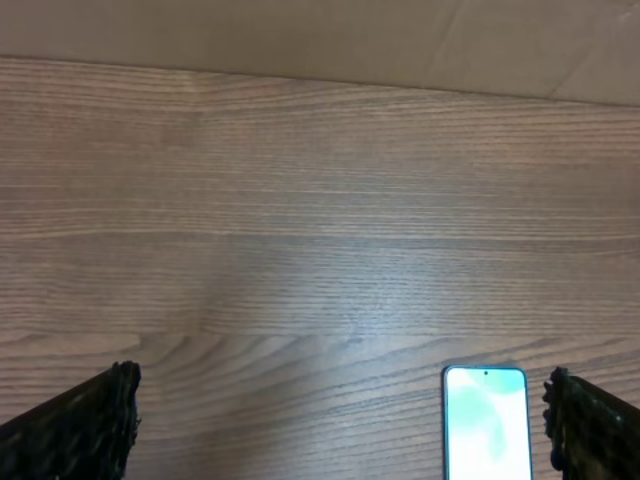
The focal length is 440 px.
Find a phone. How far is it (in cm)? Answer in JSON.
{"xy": [486, 399], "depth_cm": 37.7}
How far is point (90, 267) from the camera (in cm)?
36.9
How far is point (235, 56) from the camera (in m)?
0.411
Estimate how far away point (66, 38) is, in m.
0.387
